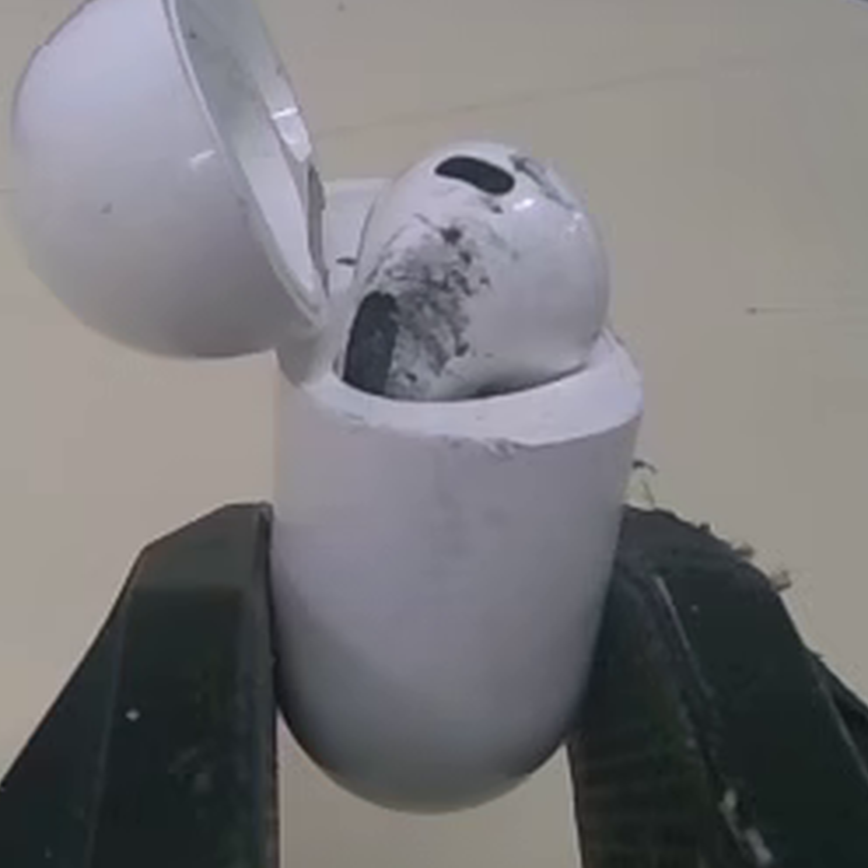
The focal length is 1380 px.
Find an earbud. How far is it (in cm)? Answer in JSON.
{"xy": [484, 278], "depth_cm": 7.2}
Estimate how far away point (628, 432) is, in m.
0.074
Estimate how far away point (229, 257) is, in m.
0.071
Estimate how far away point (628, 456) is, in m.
0.075
